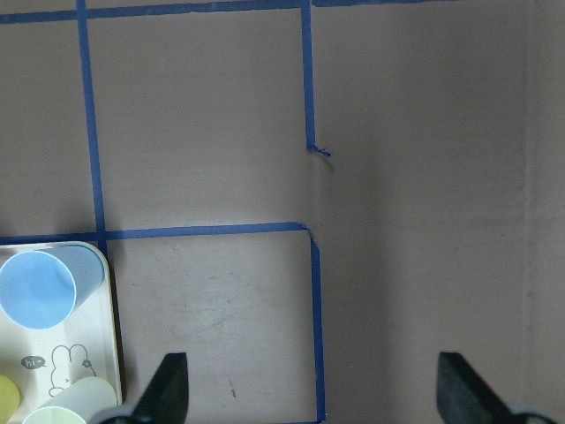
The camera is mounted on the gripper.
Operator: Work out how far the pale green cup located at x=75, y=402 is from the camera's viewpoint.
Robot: 41.0cm
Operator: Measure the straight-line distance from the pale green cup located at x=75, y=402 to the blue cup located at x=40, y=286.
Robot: 12.5cm
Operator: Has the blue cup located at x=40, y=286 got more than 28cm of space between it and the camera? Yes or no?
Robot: yes
